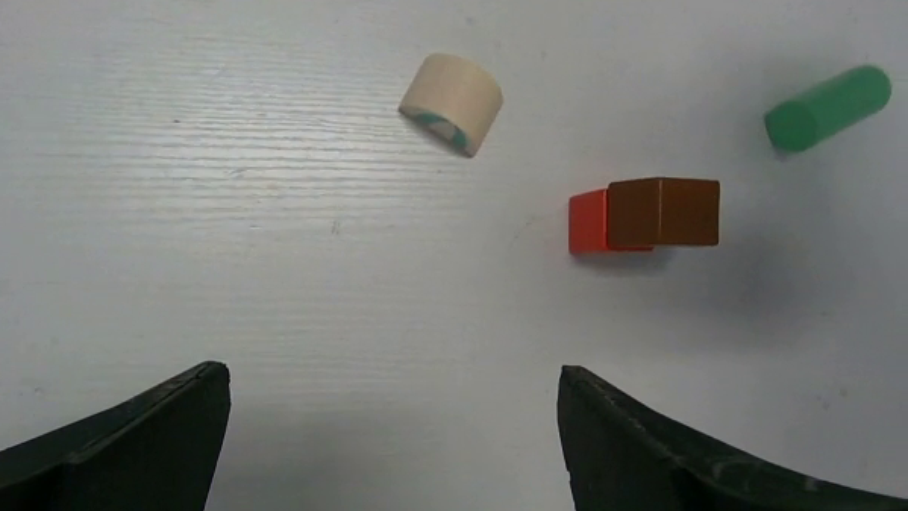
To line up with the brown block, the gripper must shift right.
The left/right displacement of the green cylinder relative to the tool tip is 24.6 centimetres right.
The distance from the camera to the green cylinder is 32.4 centimetres.
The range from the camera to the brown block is 26.2 centimetres.
